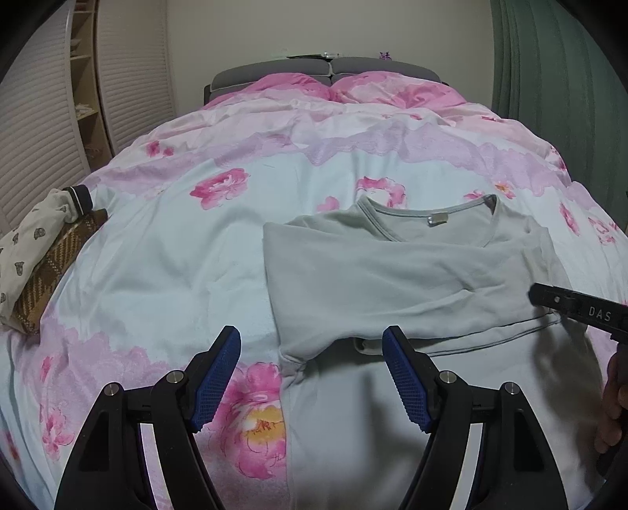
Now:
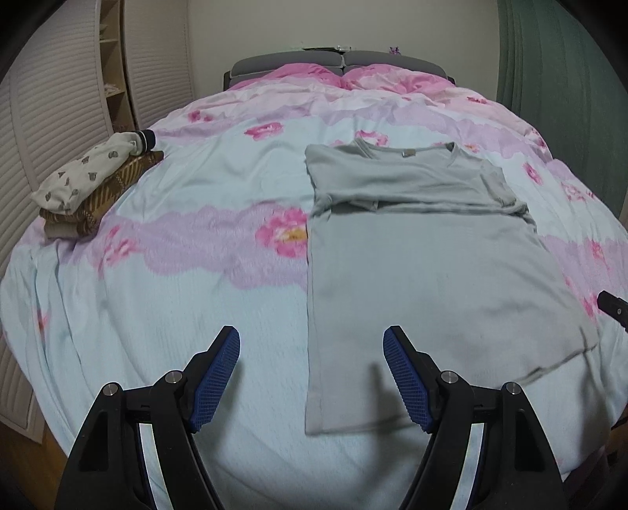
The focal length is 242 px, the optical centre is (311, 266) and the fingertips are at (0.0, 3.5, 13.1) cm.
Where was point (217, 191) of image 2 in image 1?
[152, 306]
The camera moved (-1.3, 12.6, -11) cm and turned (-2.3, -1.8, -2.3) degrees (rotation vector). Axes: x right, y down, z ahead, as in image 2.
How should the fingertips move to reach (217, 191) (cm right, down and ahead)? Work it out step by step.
In image 1: (152, 306)
Lens distortion: too large to triangulate
Depth by eye ≈ 29.1 cm
Right of the camera ≈ -12.3 cm
Down from the camera ≈ -9.9 cm
From the fingertips = (right, down, depth) − fingertips = (-12.3, -9.9, 29.1) − (0.0, 3.5, 13.1) = (-12.3, -13.4, 16.0) cm
Would closing now pinch that exact spot? no
